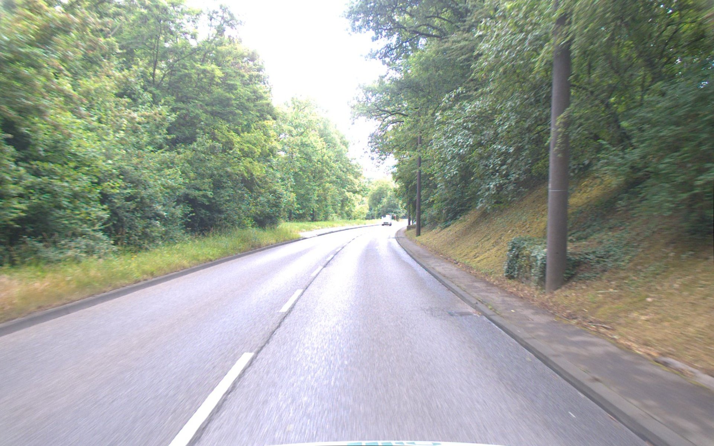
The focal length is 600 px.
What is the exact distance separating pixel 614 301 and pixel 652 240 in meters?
2.02

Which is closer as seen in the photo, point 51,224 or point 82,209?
point 51,224

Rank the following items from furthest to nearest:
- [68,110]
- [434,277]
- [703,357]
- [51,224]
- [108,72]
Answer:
[108,72], [434,277], [51,224], [68,110], [703,357]

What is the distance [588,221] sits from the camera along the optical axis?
13.9 metres

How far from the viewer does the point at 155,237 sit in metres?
17.7

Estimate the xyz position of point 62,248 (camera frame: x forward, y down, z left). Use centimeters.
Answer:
(1228, 58, 615)

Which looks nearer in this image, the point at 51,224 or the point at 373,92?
the point at 51,224

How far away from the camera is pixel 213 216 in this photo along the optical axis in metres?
24.1

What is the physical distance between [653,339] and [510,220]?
14.6 meters

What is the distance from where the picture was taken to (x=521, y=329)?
8090mm

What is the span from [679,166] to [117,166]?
1263 cm

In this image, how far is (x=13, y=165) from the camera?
10218 millimetres

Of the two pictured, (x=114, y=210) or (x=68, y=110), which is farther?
(x=114, y=210)

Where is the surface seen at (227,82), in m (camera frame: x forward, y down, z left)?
(25.91, -5.65, 5.84)

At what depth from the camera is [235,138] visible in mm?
29349

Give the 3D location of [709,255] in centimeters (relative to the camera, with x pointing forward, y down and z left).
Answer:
(841, 49, -485)

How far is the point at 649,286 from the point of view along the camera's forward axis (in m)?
8.96

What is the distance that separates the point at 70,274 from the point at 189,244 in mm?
10018

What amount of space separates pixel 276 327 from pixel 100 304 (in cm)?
385

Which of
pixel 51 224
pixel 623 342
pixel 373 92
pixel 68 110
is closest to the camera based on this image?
pixel 623 342

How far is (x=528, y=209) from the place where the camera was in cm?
2084

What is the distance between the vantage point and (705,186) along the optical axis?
876cm

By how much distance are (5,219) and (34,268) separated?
189cm
